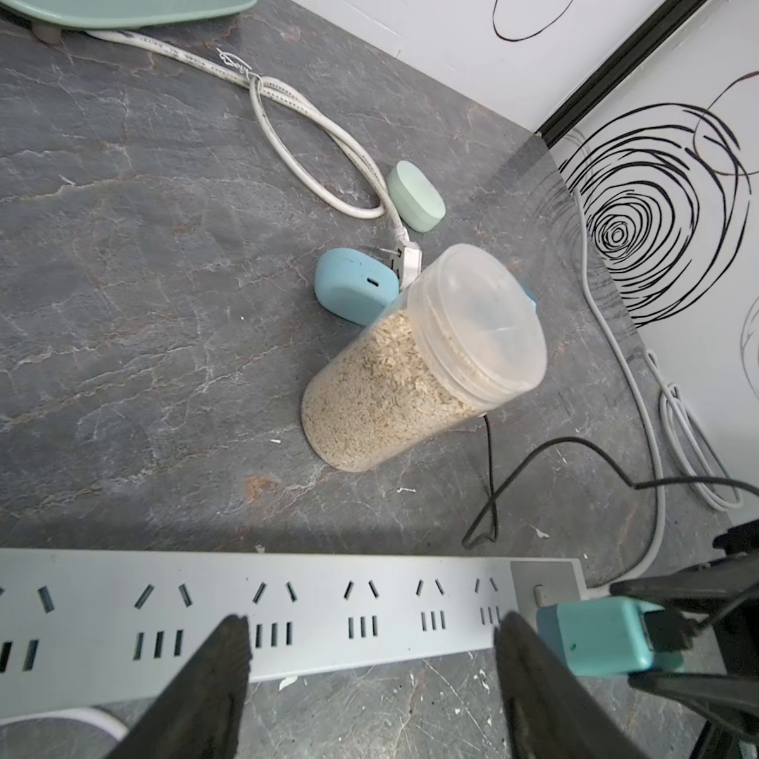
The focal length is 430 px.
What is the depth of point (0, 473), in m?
0.164
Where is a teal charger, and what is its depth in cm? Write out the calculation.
Pixel: (355, 280)
Endpoints: (337, 315), (369, 257)
Apparent span = √((369 − 337)² + (315 − 257)²) = 66 px
Physical span ≈ 4.1 cm
Distance = focal length × physical span / apparent span = 430 × 4.1 / 66 = 26.7 cm
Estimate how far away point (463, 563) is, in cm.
23.8
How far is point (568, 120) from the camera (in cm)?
72.9
